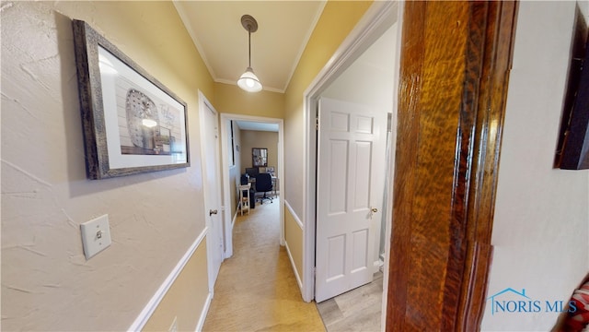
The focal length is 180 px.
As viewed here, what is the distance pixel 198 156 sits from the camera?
58.2 inches

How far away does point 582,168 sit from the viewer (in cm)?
29

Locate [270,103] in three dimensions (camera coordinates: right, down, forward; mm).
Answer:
(-325, -828, 2334)

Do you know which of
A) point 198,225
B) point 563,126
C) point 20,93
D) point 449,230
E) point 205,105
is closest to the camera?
point 449,230

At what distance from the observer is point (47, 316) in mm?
438

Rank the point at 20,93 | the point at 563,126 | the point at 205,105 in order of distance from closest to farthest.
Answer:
the point at 563,126
the point at 20,93
the point at 205,105

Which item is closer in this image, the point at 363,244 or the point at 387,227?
the point at 387,227

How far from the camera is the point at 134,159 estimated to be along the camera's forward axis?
69 cm

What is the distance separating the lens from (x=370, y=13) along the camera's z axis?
2.30ft

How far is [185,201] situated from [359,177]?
1.42m

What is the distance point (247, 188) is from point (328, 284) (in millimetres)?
2855

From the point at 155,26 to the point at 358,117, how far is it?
1478mm

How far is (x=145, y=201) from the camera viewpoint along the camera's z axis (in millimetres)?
793

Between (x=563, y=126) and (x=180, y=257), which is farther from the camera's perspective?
(x=180, y=257)

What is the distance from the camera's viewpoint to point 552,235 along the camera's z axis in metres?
0.31

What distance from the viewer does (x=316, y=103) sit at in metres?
1.50

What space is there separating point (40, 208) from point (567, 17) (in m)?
1.06

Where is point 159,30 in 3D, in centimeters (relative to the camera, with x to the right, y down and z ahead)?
(-72, -72, 94)

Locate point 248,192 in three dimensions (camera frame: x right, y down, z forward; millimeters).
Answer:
(-1112, 640, 4277)

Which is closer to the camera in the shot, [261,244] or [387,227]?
[387,227]

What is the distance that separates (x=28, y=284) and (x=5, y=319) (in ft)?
0.20

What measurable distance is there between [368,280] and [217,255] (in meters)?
1.69

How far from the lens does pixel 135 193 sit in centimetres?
73
